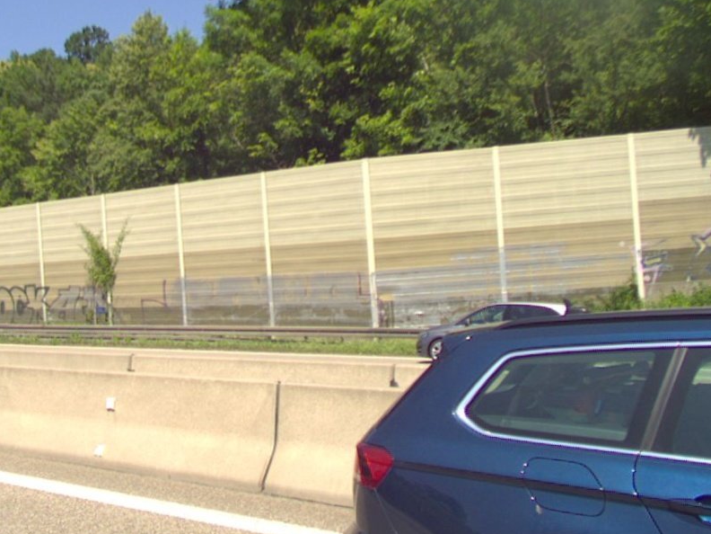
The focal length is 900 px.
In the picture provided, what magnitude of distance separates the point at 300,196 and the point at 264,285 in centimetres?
334

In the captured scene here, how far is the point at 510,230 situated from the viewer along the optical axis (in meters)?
29.8

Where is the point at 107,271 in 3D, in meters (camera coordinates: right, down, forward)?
(-10.03, 0.12, 35.33)

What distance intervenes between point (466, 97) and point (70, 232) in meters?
16.9

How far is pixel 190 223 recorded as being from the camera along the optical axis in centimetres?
3330

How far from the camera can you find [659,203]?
30.0 metres

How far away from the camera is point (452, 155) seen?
1178 inches

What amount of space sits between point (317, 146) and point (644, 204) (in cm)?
1189

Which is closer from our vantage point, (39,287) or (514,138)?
(514,138)

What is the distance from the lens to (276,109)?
1376 inches

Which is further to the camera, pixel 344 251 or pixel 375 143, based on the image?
pixel 375 143

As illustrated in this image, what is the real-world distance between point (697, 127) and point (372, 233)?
35.6ft

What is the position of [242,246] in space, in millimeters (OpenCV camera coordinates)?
(-4063, -708, 32158)

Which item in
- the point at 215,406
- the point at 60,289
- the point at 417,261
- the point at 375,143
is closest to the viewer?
the point at 215,406

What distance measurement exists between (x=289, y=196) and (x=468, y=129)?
621 cm

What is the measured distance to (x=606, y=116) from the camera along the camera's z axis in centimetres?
3259

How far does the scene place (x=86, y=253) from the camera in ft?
118

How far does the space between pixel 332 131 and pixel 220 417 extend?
27.8 m

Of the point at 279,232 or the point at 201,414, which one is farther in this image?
the point at 279,232

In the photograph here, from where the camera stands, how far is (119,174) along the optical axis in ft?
123

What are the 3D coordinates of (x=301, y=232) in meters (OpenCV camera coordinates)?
(-1.92, -1.16, 31.02)

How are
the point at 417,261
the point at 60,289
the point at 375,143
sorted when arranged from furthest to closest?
1. the point at 60,289
2. the point at 375,143
3. the point at 417,261

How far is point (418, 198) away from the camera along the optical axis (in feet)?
97.8
